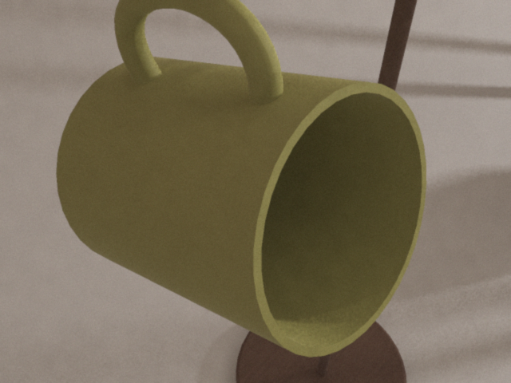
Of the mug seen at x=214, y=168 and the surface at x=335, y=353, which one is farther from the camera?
the surface at x=335, y=353
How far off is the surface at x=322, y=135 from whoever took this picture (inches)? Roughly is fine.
10 in
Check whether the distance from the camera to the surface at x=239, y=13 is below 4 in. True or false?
false
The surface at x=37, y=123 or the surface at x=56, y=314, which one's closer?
the surface at x=56, y=314
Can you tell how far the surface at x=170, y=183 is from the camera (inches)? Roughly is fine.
8 in
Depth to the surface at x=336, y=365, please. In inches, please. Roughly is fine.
24 in
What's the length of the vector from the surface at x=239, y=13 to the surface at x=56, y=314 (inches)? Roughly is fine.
21 in
